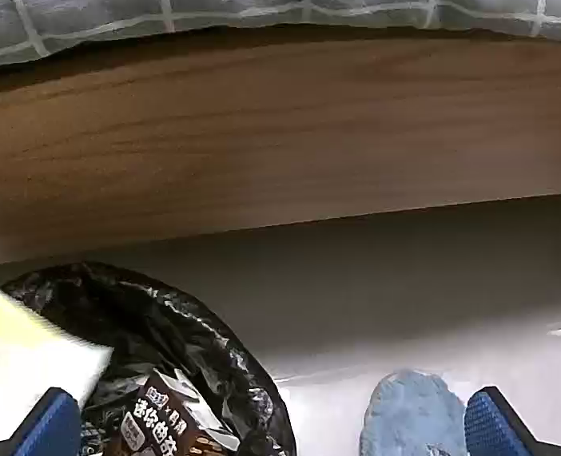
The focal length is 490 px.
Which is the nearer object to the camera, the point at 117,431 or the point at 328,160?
the point at 328,160

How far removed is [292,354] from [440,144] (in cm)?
33.8

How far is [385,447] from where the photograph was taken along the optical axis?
0.452m

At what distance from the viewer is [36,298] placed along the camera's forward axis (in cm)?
30.4

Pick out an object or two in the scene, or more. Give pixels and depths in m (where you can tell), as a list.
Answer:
- brown drink carton (162, 452): 0.365 m
- wrapper (2, 348)

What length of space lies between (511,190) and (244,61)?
24.3 cm

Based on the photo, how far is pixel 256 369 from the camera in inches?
11.60

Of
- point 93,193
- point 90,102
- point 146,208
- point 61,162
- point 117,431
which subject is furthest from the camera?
point 117,431

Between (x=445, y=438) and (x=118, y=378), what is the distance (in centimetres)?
33.5

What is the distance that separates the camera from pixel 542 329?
1.844 feet

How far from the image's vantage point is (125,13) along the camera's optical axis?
15.1 centimetres

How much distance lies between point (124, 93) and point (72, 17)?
61mm

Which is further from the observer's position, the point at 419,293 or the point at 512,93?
the point at 419,293

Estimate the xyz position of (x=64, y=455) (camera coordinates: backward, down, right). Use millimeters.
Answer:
(-96, 51, -49)

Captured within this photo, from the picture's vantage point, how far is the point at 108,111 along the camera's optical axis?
8.40 inches

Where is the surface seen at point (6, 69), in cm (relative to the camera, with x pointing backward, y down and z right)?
(-18.3, -7.1, -11.8)

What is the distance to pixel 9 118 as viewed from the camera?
20.2 cm

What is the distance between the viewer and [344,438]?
1.652 ft
